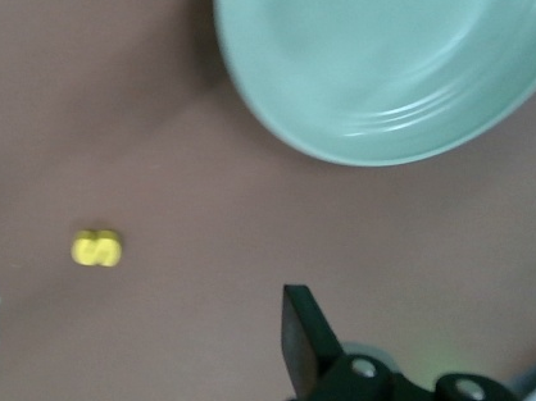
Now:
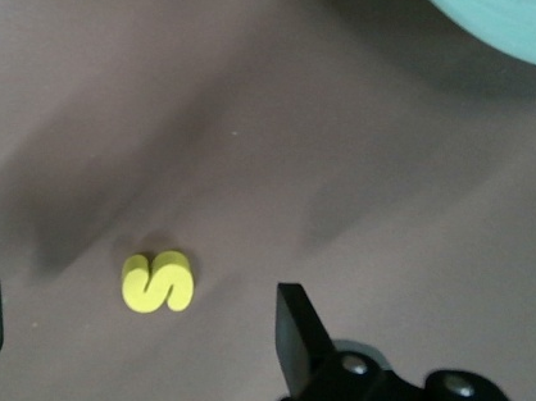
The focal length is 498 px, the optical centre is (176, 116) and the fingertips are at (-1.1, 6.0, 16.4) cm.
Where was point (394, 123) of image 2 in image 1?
[248, 170]
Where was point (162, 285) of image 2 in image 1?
[100, 250]
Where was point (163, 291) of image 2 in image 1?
[100, 254]
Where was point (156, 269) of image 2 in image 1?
[97, 240]
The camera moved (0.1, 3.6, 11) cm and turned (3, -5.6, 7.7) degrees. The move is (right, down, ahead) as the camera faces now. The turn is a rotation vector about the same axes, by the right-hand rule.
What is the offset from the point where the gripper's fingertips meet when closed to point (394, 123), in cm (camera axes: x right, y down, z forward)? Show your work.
Same point in image 1: (248, 170)
Lens distortion: small
Corrected for the turn = (248, 170) rotated by (-3, 5.6, -7.7) degrees = (308, 184)
Disparity in x = 308 - 394 = -86 px
Pixels from centre = 308 - 176 = 132 px
Depth = (focal length · move right - pixels from centre · move ahead) / disparity = (498 · 0.1 - 132 · 11) / (-86) = (49.8 - 1452) / (-86) = -1402.2 / (-86) = 16.3 cm
Right of the camera = (x - centre x) · depth / focal length = (394 - 176) · 16.3 / 498 = 7.1 cm
Down from the camera = (y - centre y) · depth / focal length = (123 - 116) · 16.3 / 498 = 0.2 cm
Offset = (right, down, depth) - fingertips = (7.1, 0.2, 16.3) - (-1.1, 6.0, 16.4) = (8.2, -5.8, -0.1) cm
Would the fingertips close on that exact spot? no
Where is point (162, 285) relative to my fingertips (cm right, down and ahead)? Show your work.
Same point in image 1: (100, 250)
Lens distortion: small
Corrected for the turn = (100, 250) rotated by (-3, 5.6, -7.7) degrees = (169, 283)
Disparity in x = 169 - 162 = 7 px, too small to triangulate
Depth by eye ≈ 17.0 cm
Right of the camera = (x - centre x) · depth / focal length = (162 - 176) · 17.0 / 498 = -0.5 cm
Down from the camera = (y - centre y) · depth / focal length = (285 - 116) · 17.0 / 498 = 5.8 cm
Offset = (right, down, depth) - fingertips = (-0.5, 5.8, 17.0) - (-1.1, 6.0, 16.4) = (0.6, -0.2, 0.6) cm
Would the fingertips close on that exact spot? maybe
